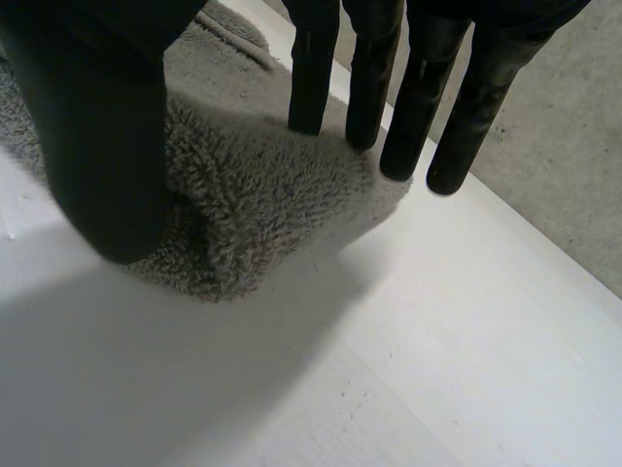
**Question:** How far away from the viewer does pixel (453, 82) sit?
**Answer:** 0.600 meters

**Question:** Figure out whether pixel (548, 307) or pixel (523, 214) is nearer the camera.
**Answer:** pixel (548, 307)

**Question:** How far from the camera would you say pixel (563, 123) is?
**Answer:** 0.546 meters

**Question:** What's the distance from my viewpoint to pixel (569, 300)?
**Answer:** 0.442 meters

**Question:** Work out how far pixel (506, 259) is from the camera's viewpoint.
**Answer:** 0.432 meters

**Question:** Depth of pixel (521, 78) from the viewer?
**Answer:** 0.557 meters

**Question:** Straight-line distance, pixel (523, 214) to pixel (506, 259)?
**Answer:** 0.206 meters

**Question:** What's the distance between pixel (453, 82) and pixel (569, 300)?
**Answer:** 0.360 meters

